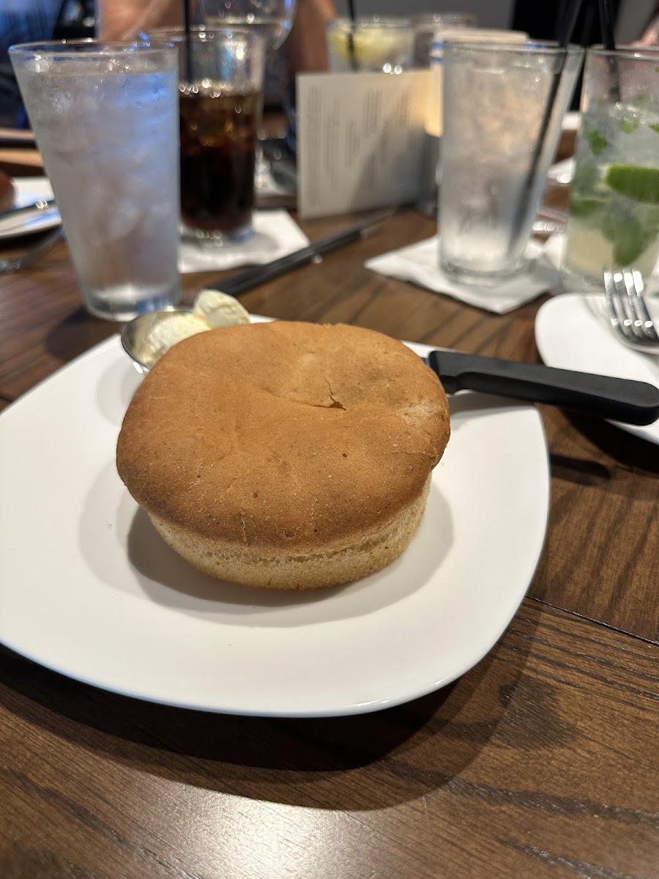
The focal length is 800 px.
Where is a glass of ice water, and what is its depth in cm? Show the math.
Location: (110, 164)
Opposite edges: (86, 40), (139, 312)
Size in the image = sqrt((139 - 86)**2 + (312 - 40)**2) = 277 px
Physical size ~ 14.4 cm
Distance = focal length * physical size / size in the image = 800 * 14.4 / 277 = 41.6 cm
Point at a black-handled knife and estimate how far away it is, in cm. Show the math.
Location: (298, 256)
Opposite edges: (208, 288), (392, 212)
Size in the image = sqrt((392 - 208)**2 + (288 - 212)**2) = 199 px
Physical size ~ 13.0 cm
Distance = focal length * physical size / size in the image = 800 * 13.0 / 199 = 52.3 cm
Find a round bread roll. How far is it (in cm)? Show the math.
Location: (285, 450)
Opposite edges: (117, 458), (447, 439)
Size in the image = sqrt((447 - 117)**2 + (458 - 439)**2) = 331 px
Physical size ~ 12.1 cm
Distance = focal length * physical size / size in the image = 800 * 12.1 / 331 = 29.2 cm
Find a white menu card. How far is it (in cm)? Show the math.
Location: (360, 139)
Opposite edges: (306, 218), (411, 70)
Size in the image = sqrt((411 - 306)**2 + (218 - 70)**2) = 181 px
Physical size ~ 13.3 cm
Distance = focal length * physical size / size in the image = 800 * 13.3 / 181 = 58.8 cm
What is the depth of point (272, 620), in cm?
28.0
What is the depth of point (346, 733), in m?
0.26
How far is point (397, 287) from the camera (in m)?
0.50
